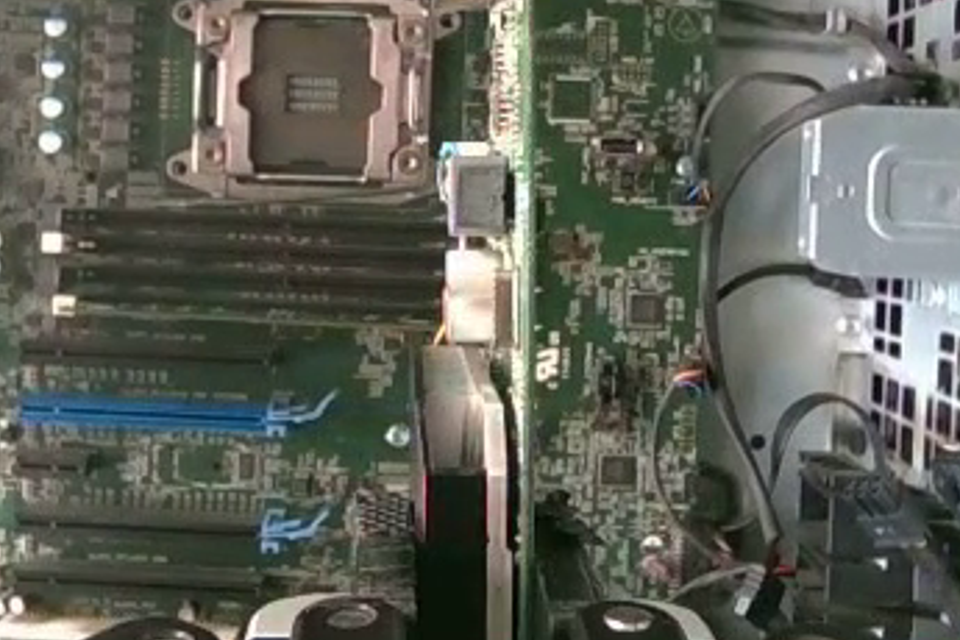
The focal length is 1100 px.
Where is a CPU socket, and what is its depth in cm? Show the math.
Position in the image: (307, 73)
Opposite edges: (196, 90), (426, 99)
Apparent span = √((426 − 196)² + (99 − 90)²) = 230 px
Actual span ≈ 8.2 cm
Depth = focal length × actual span / apparent span = 1100 × 8.2 / 230 = 39.2 cm
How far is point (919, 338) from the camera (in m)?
0.359
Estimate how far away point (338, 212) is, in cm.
39.0
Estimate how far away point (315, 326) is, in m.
0.391
